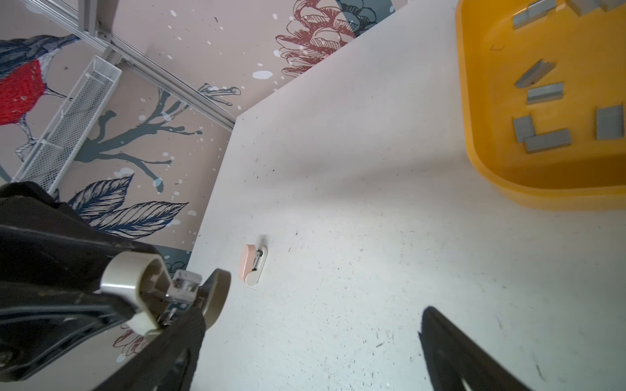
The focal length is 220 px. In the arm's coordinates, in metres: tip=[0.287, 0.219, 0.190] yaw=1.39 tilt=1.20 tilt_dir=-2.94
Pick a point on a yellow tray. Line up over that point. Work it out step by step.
Yellow tray: at (566, 182)
Going straight down, the gripper lands at: (440, 329)
Offset right in the image ~ 0.126 m
Offset up in the image ~ 0.091 m
Image right, in the arm's axes = (cos(yaw), sin(yaw)) = (cos(1.39), sin(1.39)) = (0.180, 0.984)
Image up, in the arm's axes = (-sin(yaw), cos(yaw)) = (-0.984, 0.180)
Move = offset right * image right + offset up * image up = 0.126 * (0.180, 0.984) + 0.091 * (-0.984, 0.180) = (-0.067, 0.140) m
Target = tip + move = (0.287, 0.219) + (-0.067, 0.140) = (0.220, 0.359) m
Length of the move = sqrt((-0.067)**2 + 0.140**2) = 0.155 m
Lined up already (within 0.02 m)? 0.155 >= 0.02, so no
